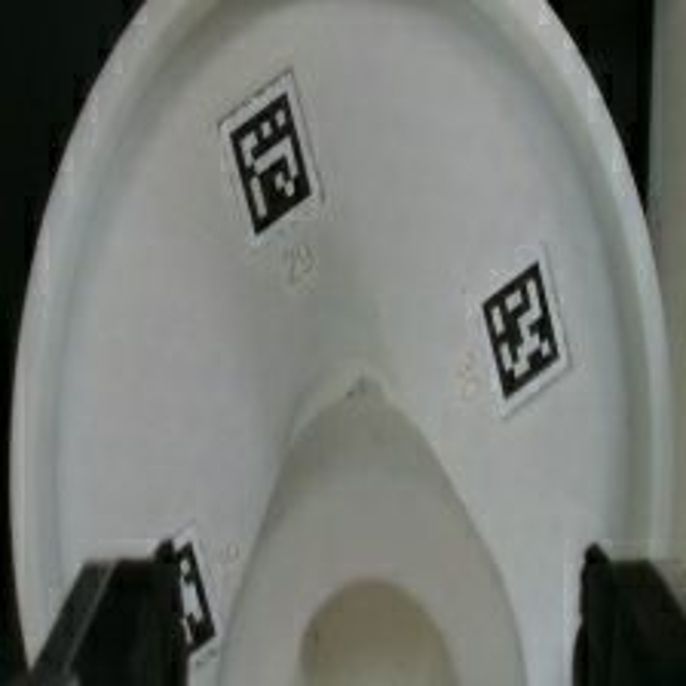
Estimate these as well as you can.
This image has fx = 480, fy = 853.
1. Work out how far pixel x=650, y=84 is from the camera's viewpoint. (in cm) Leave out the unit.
16.3
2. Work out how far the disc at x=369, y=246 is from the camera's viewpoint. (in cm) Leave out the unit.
15.9
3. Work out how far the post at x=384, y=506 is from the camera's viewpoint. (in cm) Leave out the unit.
6.5
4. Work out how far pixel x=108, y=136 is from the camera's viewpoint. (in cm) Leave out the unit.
14.3
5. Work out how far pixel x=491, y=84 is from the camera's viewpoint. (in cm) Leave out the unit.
15.9
